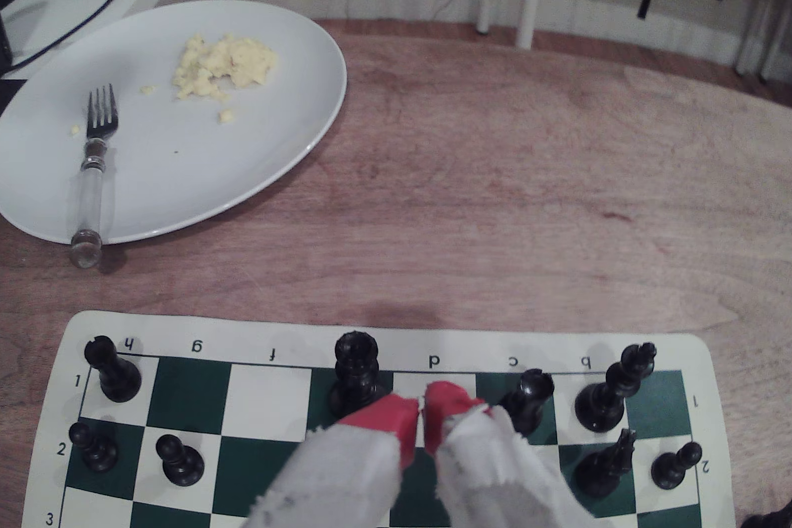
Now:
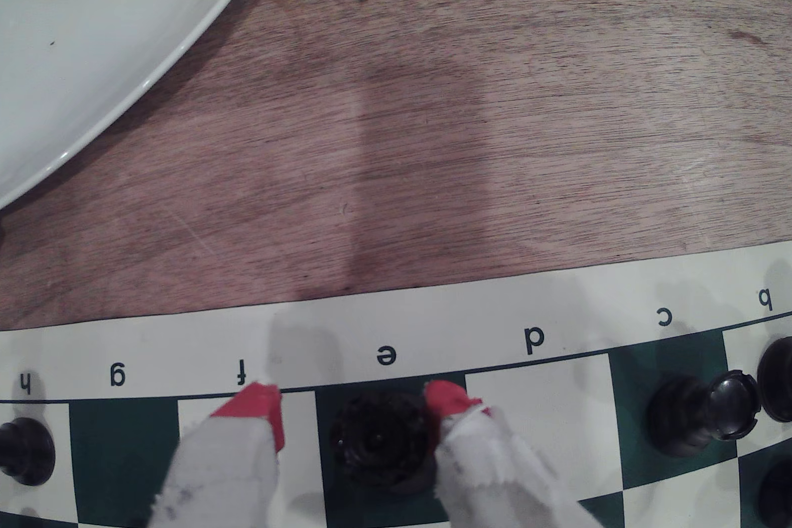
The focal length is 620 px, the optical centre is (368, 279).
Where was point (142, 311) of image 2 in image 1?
[219, 317]
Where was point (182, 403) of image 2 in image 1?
[234, 366]
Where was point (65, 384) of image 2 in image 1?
[159, 347]
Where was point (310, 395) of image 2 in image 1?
[308, 371]
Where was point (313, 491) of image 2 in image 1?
[301, 417]
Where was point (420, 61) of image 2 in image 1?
[398, 216]
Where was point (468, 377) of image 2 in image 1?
[395, 374]
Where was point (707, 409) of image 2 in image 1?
[518, 384]
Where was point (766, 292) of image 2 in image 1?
[587, 358]
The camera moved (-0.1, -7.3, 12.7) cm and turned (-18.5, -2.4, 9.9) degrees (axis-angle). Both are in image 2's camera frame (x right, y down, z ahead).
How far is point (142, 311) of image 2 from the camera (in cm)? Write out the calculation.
In image 1: (219, 317)
Lens distortion: too large to triangulate
Estimated depth ≈ 16.3 cm
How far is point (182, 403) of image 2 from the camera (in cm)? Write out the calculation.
In image 1: (234, 366)
Lens distortion: too large to triangulate
Estimated depth ≈ 15.3 cm
